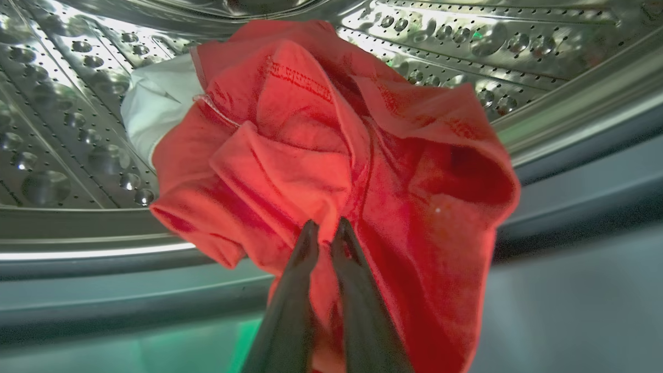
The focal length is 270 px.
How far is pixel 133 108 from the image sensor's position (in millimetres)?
195

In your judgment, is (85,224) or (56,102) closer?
(85,224)

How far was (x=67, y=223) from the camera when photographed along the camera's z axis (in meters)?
0.128

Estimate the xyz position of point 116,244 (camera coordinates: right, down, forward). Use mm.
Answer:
(-100, 27, 123)

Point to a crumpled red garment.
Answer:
(313, 138)

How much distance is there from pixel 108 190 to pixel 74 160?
3.3cm

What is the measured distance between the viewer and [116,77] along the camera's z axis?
0.677 ft

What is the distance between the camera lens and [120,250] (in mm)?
120

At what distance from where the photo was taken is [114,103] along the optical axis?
0.661 feet

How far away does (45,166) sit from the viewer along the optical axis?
6.71 inches

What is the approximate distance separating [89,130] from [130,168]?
0.137 ft

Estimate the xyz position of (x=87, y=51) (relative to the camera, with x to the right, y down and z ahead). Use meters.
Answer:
(-0.195, -0.108, 0.200)

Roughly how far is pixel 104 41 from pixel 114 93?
0.048 meters

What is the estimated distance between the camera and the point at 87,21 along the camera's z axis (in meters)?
0.203

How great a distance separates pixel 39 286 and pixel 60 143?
0.125m

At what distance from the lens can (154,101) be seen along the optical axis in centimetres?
19.3
